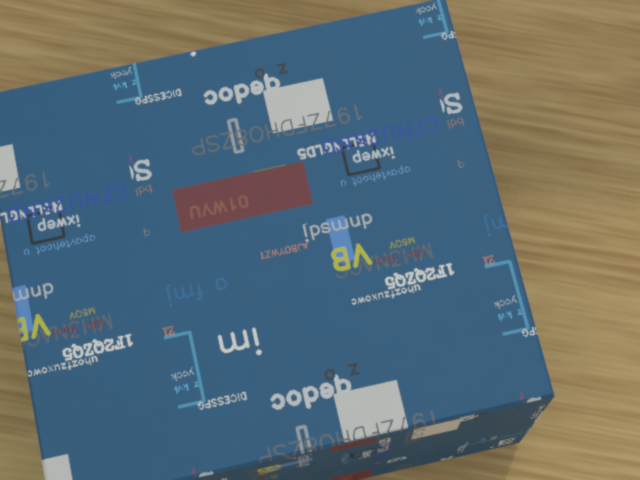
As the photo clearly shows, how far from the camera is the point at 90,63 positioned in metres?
0.495

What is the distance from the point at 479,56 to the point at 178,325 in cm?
16.0

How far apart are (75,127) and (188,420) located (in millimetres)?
86

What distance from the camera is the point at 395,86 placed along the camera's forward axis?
40.8cm

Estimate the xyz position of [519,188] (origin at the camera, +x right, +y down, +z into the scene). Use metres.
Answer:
(0.064, -0.016, 0.482)

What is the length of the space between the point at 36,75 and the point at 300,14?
89 millimetres

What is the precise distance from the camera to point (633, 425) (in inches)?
18.09

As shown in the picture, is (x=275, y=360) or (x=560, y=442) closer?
(x=275, y=360)

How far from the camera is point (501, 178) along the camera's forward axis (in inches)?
19.00

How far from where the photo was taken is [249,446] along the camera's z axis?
381 mm

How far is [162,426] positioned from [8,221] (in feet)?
0.226

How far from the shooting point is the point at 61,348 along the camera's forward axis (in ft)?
1.274

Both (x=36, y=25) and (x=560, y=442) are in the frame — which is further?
(x=36, y=25)

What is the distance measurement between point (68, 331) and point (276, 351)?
54mm

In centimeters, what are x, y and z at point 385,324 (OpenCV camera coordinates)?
(1.7, 2.2, 39.0)

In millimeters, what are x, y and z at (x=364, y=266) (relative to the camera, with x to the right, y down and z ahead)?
(12, 7, 394)

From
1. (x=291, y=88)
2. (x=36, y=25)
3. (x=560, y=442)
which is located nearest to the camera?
(x=291, y=88)

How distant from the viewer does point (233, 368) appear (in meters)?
0.387

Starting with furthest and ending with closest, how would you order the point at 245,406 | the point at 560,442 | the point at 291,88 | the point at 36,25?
the point at 36,25
the point at 560,442
the point at 291,88
the point at 245,406

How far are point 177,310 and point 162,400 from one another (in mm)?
24

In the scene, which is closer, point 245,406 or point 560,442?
point 245,406

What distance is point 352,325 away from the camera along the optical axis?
39.0 cm

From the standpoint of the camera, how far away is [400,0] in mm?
501
